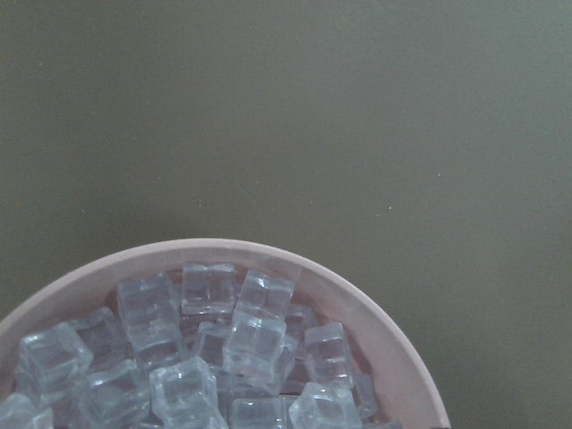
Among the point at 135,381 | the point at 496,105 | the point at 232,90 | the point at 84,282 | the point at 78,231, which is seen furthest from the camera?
the point at 496,105

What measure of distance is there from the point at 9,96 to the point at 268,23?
164 mm

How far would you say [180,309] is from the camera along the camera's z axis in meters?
0.195

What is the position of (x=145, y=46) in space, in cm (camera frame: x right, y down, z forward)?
(-8.8, -10.6, 25.9)

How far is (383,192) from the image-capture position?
0.271m

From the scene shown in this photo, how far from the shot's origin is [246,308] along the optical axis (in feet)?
0.647

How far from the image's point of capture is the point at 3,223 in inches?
9.38

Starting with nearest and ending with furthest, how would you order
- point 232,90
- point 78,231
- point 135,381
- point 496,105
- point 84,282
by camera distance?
1. point 84,282
2. point 135,381
3. point 78,231
4. point 232,90
5. point 496,105

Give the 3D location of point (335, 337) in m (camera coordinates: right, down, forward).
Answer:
(0.024, 0.059, 0.205)

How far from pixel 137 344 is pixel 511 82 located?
0.291 meters

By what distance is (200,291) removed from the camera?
19.5cm

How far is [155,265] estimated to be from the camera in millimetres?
184

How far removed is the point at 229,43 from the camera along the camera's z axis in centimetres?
26.6

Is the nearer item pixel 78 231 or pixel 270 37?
pixel 78 231

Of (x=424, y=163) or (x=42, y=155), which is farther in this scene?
(x=424, y=163)

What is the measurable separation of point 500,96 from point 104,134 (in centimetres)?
26.4

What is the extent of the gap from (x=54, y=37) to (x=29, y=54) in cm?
1.8

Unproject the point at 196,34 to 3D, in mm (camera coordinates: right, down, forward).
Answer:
(-57, -116, 264)

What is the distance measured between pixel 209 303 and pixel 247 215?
7.5cm

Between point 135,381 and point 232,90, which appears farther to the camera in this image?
point 232,90

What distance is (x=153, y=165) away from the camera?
253 mm

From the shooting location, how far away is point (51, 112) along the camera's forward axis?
0.248 m

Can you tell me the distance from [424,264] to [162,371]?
172 millimetres
